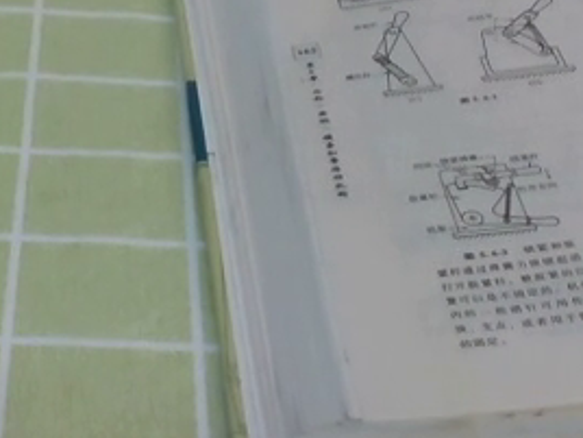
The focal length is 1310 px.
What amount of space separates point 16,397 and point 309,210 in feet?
0.330

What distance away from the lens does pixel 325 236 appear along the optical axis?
358 millimetres

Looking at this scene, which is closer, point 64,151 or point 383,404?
point 383,404

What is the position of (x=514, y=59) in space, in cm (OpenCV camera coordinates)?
(6.9, -4.9, 41.4)

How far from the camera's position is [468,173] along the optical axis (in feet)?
1.226

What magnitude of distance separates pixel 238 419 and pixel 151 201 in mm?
85

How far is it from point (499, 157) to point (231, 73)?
9.6 cm

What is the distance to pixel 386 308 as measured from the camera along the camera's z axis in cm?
33.7

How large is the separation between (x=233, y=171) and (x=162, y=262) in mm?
43

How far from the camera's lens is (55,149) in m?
0.389

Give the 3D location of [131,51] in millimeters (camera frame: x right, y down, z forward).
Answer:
(-53, -56, 435)

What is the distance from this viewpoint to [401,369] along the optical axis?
32.2cm

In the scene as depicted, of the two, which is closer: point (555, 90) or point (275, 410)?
point (275, 410)

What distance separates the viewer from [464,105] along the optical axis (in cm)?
39.7

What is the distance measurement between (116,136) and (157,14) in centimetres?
7.4

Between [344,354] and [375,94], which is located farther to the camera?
[375,94]

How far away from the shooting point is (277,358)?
1.076 ft

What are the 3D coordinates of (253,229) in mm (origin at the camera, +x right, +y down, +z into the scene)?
(-11, 3, 365)

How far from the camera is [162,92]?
16.50 inches

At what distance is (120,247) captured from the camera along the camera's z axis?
36.0 cm

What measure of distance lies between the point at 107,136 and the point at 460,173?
106 millimetres
